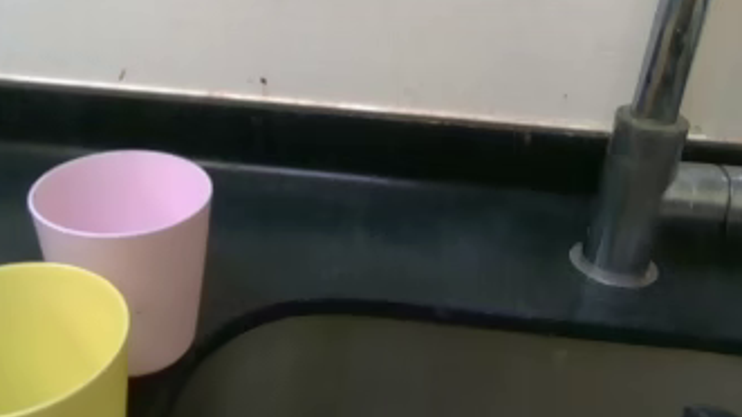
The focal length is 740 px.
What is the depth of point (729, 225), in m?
0.394
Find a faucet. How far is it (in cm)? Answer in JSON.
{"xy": [657, 189], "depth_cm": 38.0}
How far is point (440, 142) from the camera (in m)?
0.485
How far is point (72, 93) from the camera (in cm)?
50.5
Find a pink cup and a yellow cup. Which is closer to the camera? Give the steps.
Pink cup: at (119, 205), depth: about 33.3 cm
Yellow cup: at (14, 330), depth: about 26.0 cm
Depths: 26.0 < 33.3
Closer: yellow cup
